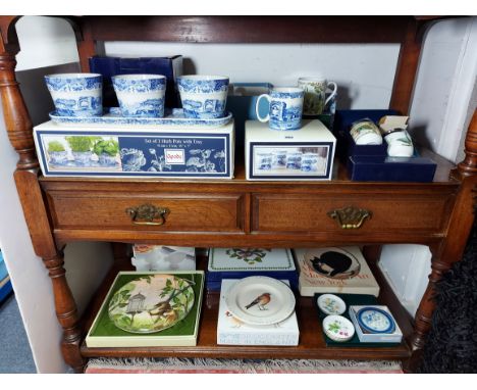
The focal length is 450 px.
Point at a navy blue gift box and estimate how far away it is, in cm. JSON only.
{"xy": [376, 153], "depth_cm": 94.4}
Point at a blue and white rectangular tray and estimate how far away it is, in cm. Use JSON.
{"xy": [119, 119], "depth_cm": 93.1}
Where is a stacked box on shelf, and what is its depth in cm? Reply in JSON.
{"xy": [250, 265], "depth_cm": 126.0}
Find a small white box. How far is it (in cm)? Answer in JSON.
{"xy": [288, 152], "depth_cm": 91.2}
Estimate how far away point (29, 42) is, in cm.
108.1
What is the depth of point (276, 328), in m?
1.090
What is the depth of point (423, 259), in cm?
114.9
